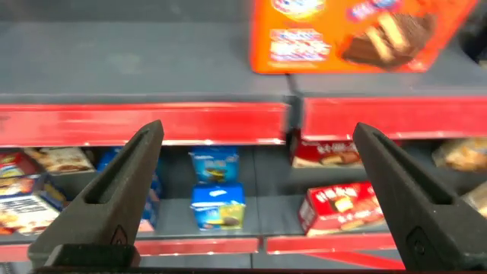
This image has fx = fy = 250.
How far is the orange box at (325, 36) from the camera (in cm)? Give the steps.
True size ≈ 18.2 cm
Endpoints: (252, 36), (450, 36)
Size in pixels = 450 - 252 = 198 px
Distance = focal length · true size / size in pixels = 250 · 18.2 / 198 = 23.0 cm
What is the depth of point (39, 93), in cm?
22.4
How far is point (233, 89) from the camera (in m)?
0.235
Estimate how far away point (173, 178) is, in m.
0.652
